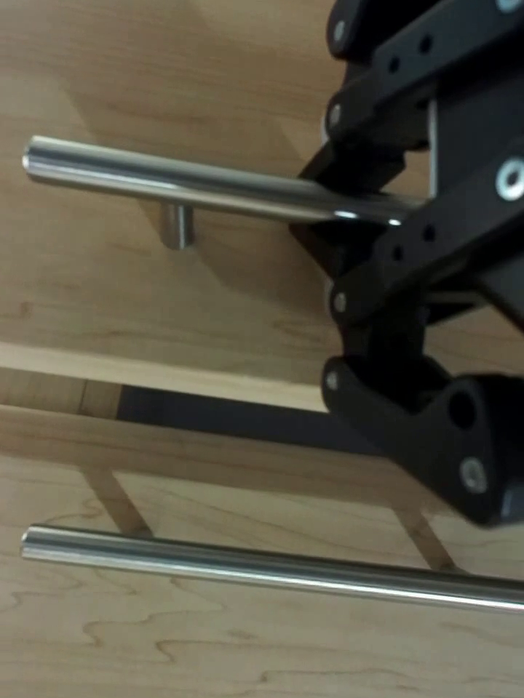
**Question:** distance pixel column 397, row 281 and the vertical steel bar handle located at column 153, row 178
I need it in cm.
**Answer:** About 7 cm

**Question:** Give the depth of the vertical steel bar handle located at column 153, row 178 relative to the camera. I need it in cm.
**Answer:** About 13 cm

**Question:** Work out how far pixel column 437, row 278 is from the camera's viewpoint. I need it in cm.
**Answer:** About 9 cm

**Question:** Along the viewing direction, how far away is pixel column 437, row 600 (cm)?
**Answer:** About 21 cm

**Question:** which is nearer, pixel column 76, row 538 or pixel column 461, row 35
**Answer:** Pixel column 461, row 35

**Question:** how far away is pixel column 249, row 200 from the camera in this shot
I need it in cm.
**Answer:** About 14 cm

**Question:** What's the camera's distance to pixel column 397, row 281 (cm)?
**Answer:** About 10 cm

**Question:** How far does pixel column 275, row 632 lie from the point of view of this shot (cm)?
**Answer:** About 23 cm

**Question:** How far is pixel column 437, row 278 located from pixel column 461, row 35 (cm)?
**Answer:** About 4 cm

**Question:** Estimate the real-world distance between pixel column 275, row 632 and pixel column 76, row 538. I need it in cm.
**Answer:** About 9 cm

